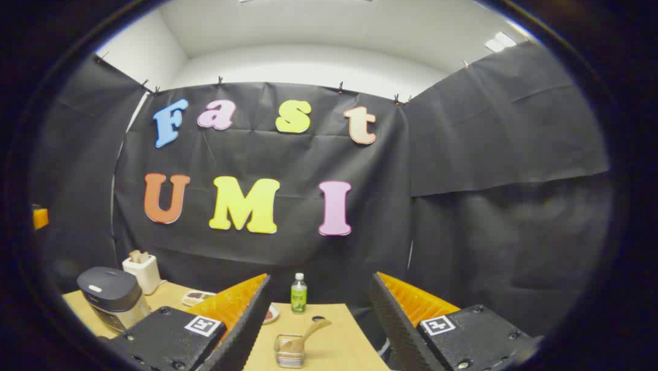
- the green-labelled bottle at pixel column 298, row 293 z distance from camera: 62.8 cm
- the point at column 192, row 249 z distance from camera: 76.6 cm
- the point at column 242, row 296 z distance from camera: 9.7 cm
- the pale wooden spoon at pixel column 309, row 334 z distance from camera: 34.9 cm
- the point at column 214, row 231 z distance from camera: 82.8 cm
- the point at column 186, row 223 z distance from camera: 78.8 cm
